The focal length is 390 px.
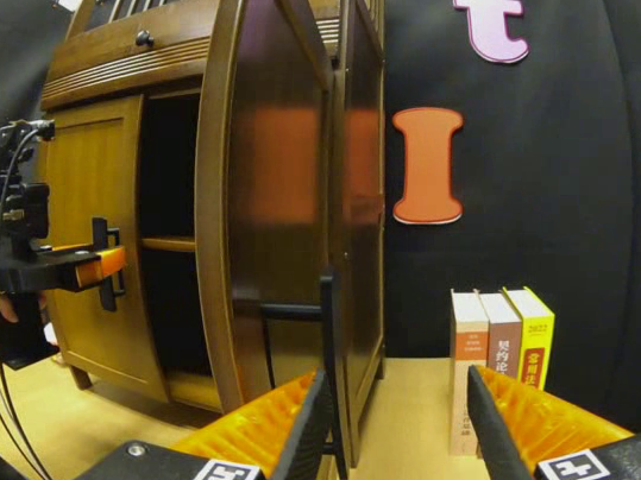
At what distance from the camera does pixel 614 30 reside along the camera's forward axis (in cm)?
68.1

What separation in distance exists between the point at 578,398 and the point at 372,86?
106.1 centimetres

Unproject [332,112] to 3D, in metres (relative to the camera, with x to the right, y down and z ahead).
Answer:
(0.010, -0.157, 0.394)

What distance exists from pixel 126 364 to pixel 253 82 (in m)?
0.595

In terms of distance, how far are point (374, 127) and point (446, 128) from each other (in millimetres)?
331

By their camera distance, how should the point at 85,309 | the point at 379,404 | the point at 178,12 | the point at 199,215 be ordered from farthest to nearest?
1. the point at 379,404
2. the point at 85,309
3. the point at 178,12
4. the point at 199,215

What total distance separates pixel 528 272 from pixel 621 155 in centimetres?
43.4

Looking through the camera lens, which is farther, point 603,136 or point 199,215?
point 603,136

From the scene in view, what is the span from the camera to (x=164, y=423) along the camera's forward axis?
579 millimetres

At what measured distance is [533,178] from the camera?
0.811m

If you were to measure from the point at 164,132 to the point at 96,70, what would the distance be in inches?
7.03

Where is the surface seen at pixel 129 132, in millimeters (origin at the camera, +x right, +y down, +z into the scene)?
(-287, -163, 485)

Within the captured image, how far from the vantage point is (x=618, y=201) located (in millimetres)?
739

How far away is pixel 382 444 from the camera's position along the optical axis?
1.781ft

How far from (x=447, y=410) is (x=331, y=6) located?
77.1 cm

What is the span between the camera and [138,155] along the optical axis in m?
0.489

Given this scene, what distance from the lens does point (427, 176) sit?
34.53 inches

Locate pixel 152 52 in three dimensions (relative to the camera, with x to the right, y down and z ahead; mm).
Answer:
(-258, -289, 449)

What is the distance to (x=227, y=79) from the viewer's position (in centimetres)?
12.6

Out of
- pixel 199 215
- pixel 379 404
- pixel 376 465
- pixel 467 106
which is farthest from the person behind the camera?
pixel 467 106

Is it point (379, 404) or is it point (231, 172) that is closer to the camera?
point (231, 172)

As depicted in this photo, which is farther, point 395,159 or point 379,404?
point 395,159

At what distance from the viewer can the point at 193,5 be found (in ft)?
1.405
